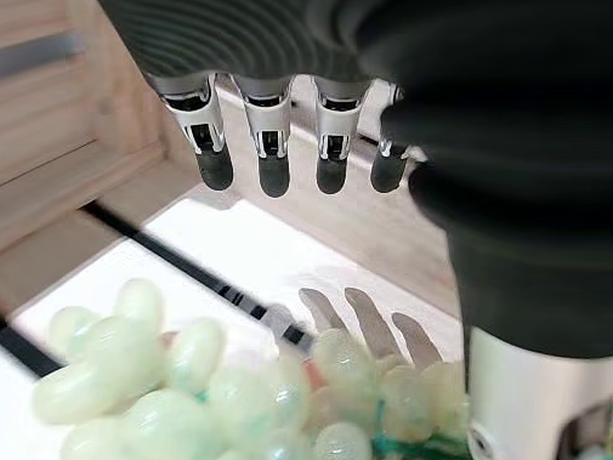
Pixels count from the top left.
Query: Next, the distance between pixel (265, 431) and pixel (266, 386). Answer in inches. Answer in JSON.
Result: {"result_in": 0.6}
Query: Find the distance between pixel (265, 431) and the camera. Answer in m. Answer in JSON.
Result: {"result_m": 0.121}
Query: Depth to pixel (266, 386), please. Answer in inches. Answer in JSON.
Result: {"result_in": 5.1}
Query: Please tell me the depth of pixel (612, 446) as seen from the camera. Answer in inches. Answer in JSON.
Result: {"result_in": 4.6}
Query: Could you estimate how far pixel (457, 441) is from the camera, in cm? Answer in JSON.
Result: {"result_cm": 12.2}
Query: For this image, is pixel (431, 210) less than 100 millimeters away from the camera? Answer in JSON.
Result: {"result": true}
